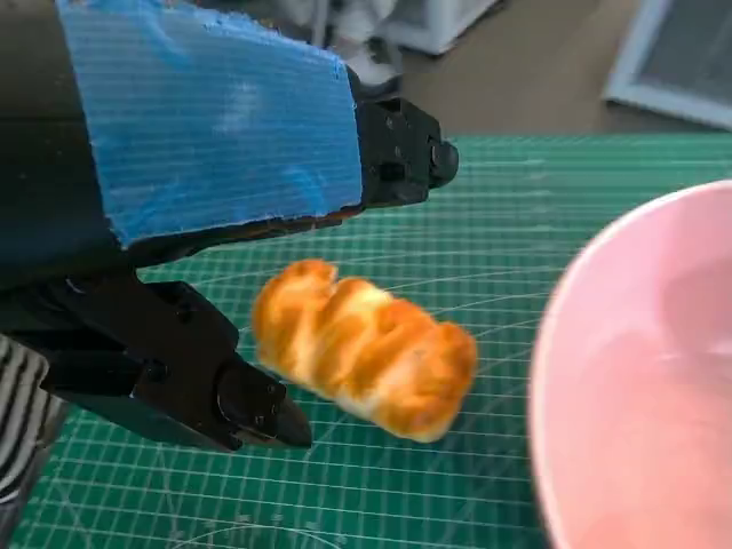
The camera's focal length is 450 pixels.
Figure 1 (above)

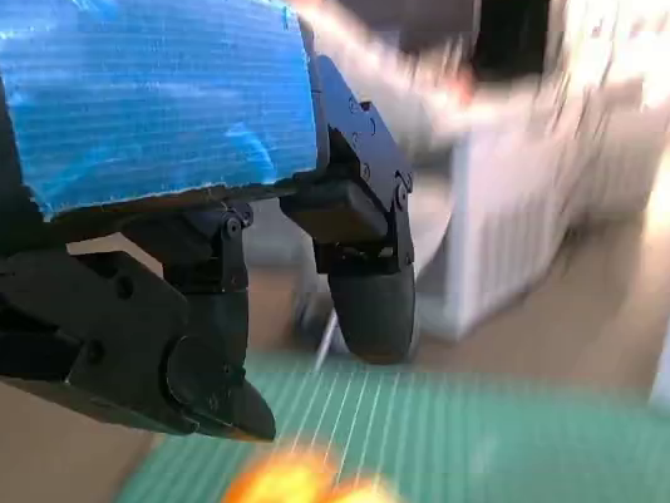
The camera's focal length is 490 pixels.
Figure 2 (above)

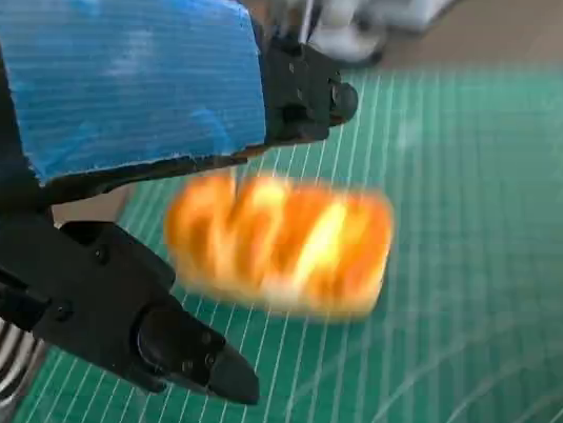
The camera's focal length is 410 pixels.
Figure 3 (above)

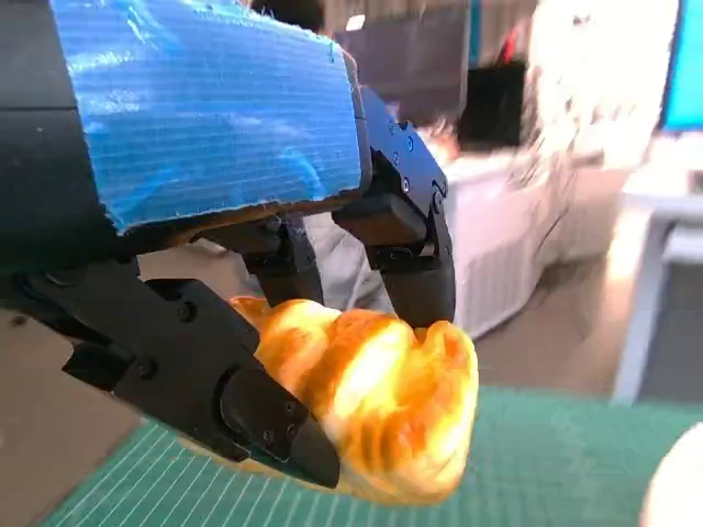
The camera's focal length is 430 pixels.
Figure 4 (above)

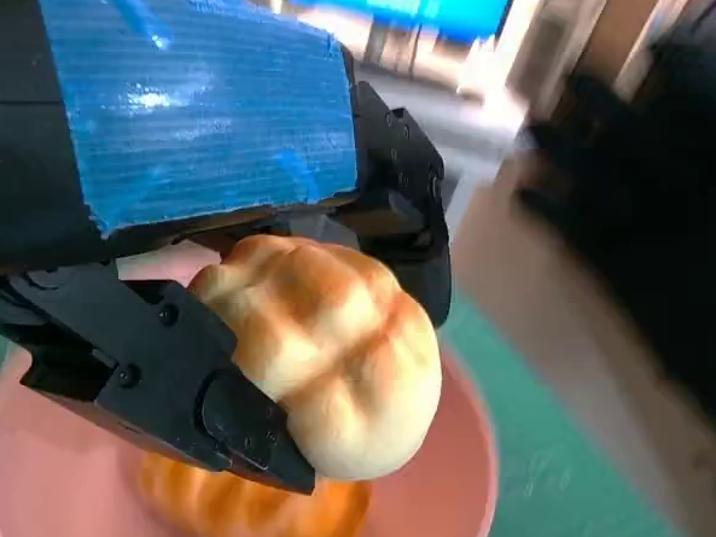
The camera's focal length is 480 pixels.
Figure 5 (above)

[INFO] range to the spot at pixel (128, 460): 8.1 inches
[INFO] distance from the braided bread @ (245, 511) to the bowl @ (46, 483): 2.9 inches
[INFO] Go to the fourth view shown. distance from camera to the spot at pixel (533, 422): 10.8 inches
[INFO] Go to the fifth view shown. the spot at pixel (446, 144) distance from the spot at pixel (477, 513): 36.5 inches
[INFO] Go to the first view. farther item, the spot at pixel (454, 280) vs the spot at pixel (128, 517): the spot at pixel (454, 280)
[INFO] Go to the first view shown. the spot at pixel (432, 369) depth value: 7.9 inches
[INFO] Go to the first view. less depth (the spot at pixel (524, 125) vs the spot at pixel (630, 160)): the spot at pixel (630, 160)
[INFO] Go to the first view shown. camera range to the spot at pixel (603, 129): 40.6 inches
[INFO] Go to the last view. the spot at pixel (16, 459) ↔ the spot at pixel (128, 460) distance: 2.3 inches
